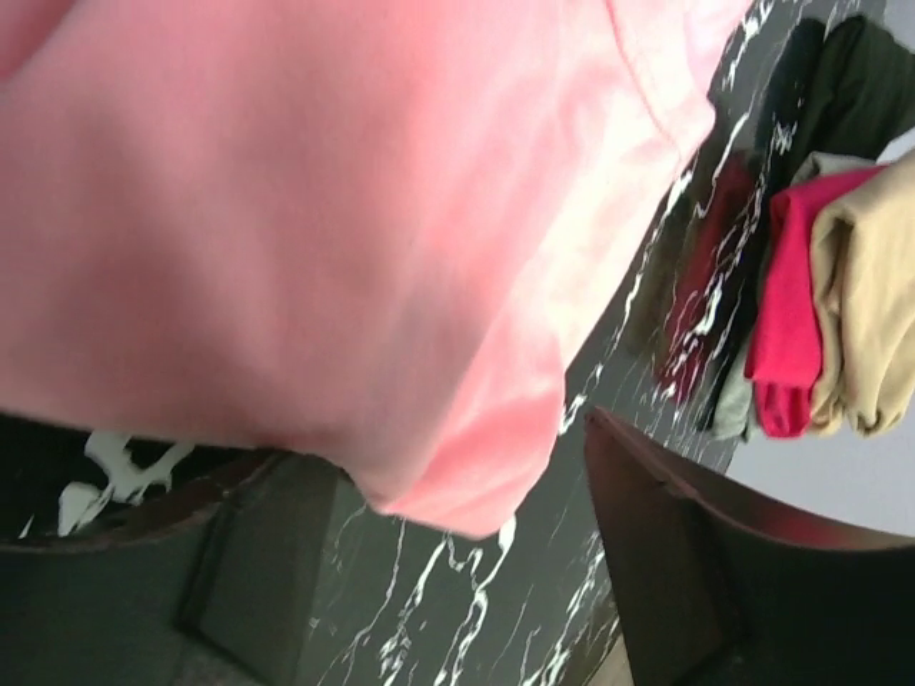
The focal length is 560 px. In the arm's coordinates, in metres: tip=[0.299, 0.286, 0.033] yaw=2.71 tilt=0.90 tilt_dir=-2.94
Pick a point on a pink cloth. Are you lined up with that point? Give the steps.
Pink cloth: pixel (338, 229)
Where the gripper would land if lowered vertically: (437, 412)
Gap right in the image ≈ -0.022 m
Gap up in the image ≈ 0.053 m
Image right, in the arm's axes = (cos(yaw), sin(yaw)) = (cos(2.71), sin(2.71)) = (-0.908, 0.418)
Image up, in the arm's axes = (-sin(yaw), cos(yaw)) = (-0.418, -0.908)
Move = gap right * image right + gap up * image up = -0.022 * (-0.908, 0.418) + 0.053 * (-0.418, -0.908) = (-0.002, -0.057) m
Target = tip + move = (0.299, 0.286) + (-0.002, -0.057) = (0.297, 0.229) m
Length of the move = sqrt((-0.002)^2 + (-0.057)^2) = 0.057 m
Lined up (within 0.02 m)? 0.057 >= 0.02, so no
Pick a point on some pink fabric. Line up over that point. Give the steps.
Pink fabric: pixel (787, 346)
Where the gripper would land if lowered vertically: (437, 412)
Gap right in the image ≈ 0.335 m
Gap up in the image ≈ -0.077 m (measured parallel to the ground, though from here the point appears above the landing spot)
Image right, in the arm's axes = (cos(yaw), sin(yaw)) = (cos(2.71), sin(2.71)) = (-0.908, 0.418)
Image up, in the arm's axes = (-sin(yaw), cos(yaw)) = (-0.418, -0.908)
Move = gap right * image right + gap up * image up = 0.335 * (-0.908, 0.418) + (-0.077) * (-0.418, -0.908) = (-0.272, 0.210) m
Target = tip + move = (0.299, 0.286) + (-0.272, 0.210) = (0.027, 0.496) m
Length of the move = sqrt((-0.272)^2 + 0.210^2) = 0.344 m
Lined up before moving (within 0.02 m)? 0.344 >= 0.02, so no
